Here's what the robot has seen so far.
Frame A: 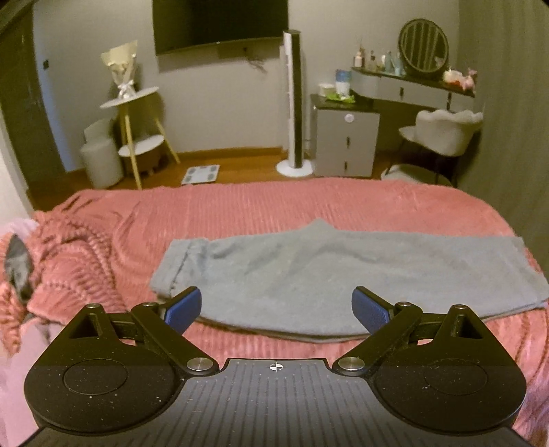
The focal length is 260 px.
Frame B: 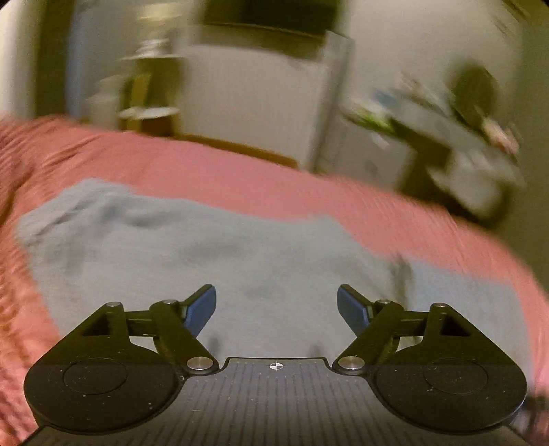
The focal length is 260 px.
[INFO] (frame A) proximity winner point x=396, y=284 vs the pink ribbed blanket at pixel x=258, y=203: point x=396, y=284
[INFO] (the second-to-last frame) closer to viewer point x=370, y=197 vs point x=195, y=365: point x=195, y=365
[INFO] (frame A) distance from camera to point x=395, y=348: 0.069 meters
